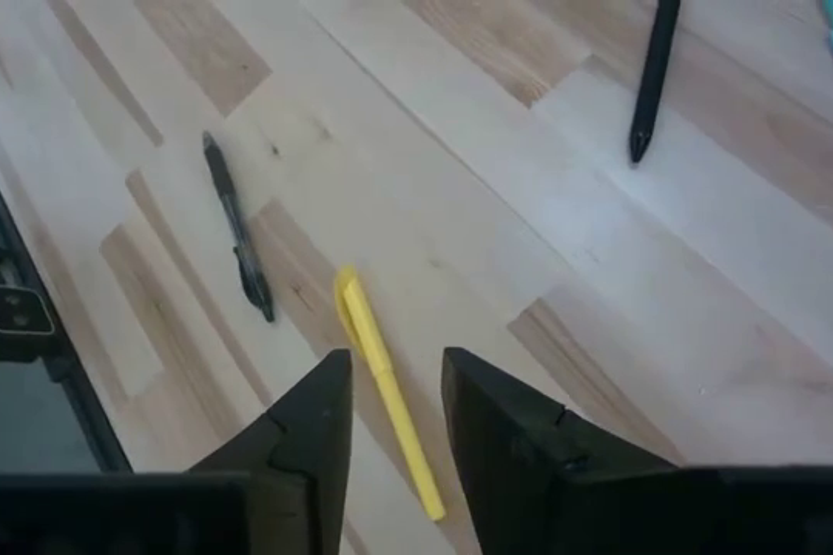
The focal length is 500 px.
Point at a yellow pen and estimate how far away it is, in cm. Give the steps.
Pixel: (355, 315)
Edge pixels: (339, 273), (435, 520)
Size in the image = √((435 − 339)² + (520 − 273)²) = 265 px
Physical size ≈ 13.6 cm
Depth = focal length × physical size / size in the image = 500 × 13.6 / 265 = 25.7 cm
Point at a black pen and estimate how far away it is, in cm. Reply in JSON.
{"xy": [252, 278], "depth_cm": 30.1}
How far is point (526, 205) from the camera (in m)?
0.260
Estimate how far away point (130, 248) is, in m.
0.351
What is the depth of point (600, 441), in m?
0.064
